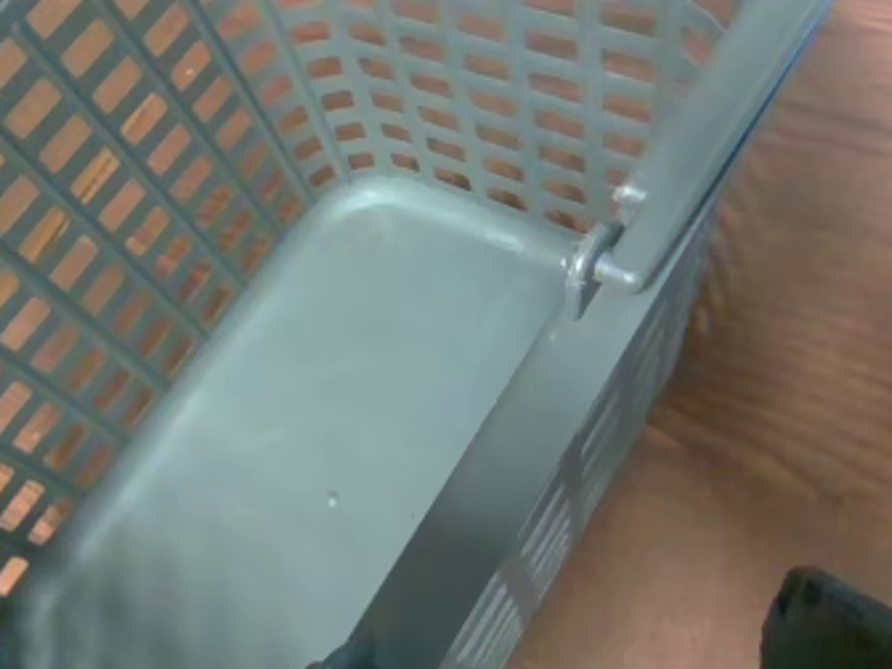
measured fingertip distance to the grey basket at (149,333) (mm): 387
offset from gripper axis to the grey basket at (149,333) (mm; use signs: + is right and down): -111, 144
